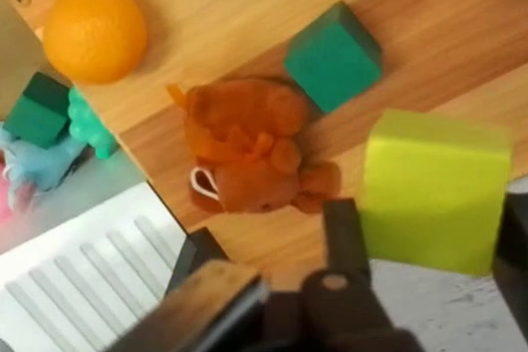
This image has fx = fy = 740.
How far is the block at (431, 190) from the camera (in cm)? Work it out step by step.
Actual size ≈ 2.9 cm
Edges: (363, 179), (502, 203)
Size in the image = sqrt((502 - 363)^2 + (203 - 179)^2) = 141 px
Distance = focal length * actual size / size in the image = 740 * 2.9 / 141 = 15.2 cm
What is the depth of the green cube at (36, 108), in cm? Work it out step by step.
Actual size ≈ 3.0 cm
Edges: (19, 98), (65, 126)
Size in the image = sqrt((65 - 19)^2 + (126 - 98)^2) = 54 px
Distance = focal length * actual size / size in the image = 740 * 3.0 / 54 = 41.1 cm
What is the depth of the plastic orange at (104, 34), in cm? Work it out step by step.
Actual size ≈ 4.0 cm
Edges: (43, 34), (147, 34)
Size in the image = 147 - 43 = 104 px
Distance = focal length * actual size / size in the image = 740 * 4.0 / 104 = 28.5 cm
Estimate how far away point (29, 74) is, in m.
0.438
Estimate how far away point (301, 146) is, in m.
0.334
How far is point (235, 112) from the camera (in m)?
0.310
